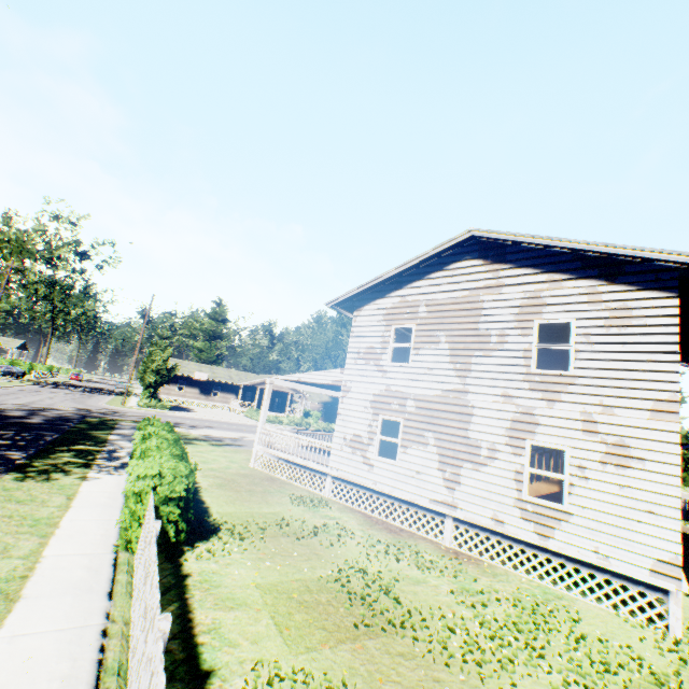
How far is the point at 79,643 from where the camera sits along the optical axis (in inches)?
172

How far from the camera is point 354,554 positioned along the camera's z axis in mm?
8633

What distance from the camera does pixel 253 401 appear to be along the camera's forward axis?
55656 mm

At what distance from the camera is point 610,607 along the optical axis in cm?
791

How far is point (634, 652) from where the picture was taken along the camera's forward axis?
6379 mm

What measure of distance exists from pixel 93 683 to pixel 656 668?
875cm

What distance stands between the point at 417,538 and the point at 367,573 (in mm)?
3368

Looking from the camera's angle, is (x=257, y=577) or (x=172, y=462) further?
(x=172, y=462)

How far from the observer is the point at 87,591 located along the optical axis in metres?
5.40

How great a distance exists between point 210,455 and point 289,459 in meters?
5.22

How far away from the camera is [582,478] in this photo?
8711mm

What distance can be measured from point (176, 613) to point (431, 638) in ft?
13.7

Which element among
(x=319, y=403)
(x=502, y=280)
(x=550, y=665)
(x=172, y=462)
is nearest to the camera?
(x=550, y=665)

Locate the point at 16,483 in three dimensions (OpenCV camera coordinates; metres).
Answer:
(-8.88, 3.78, 9.34)

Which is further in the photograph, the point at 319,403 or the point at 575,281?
the point at 319,403

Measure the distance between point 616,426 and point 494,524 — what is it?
4.11 metres

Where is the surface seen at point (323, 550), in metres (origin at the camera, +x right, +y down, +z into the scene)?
(-0.52, 5.13, 8.58)

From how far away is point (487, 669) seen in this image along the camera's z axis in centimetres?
529

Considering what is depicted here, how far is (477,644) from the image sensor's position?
230 inches

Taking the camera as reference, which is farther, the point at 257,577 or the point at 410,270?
the point at 410,270

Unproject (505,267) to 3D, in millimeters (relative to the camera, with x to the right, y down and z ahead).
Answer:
(5270, -2521, 11281)

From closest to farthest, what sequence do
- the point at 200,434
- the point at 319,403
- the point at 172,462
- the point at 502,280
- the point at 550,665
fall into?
the point at 550,665 → the point at 172,462 → the point at 502,280 → the point at 200,434 → the point at 319,403

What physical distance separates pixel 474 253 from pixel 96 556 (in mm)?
12957
